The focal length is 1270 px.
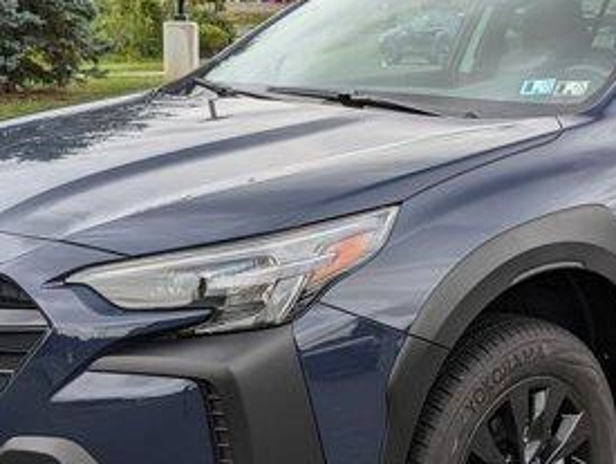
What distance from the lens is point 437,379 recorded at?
277cm

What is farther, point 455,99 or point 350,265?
point 455,99

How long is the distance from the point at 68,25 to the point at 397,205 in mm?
16331

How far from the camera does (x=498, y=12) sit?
3780 mm

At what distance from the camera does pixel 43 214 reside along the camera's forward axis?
9.02ft

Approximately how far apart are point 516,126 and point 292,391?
1.01 meters

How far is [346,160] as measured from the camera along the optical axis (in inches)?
113

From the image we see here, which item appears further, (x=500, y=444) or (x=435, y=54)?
(x=435, y=54)

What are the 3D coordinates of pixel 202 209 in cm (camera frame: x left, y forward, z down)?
(21, 264, -5)

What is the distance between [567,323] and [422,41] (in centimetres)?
110

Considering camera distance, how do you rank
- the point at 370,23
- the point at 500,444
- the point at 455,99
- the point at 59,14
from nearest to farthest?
the point at 500,444 → the point at 455,99 → the point at 370,23 → the point at 59,14

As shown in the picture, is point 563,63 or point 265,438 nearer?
point 265,438

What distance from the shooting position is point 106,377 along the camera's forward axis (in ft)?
8.16

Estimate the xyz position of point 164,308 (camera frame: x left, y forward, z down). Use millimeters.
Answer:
(275, 2506, 148)

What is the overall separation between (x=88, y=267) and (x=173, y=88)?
1833mm

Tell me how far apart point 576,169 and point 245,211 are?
88 cm

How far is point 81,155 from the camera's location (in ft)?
10.3

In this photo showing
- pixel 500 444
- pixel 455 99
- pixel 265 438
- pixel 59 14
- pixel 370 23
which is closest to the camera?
pixel 265 438

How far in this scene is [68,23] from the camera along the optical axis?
60.2 ft

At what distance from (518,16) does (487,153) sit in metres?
0.91

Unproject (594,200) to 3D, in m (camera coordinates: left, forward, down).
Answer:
(-0.69, 3.02, -0.08)

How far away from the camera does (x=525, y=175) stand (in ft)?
9.62

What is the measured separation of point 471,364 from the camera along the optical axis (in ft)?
9.19
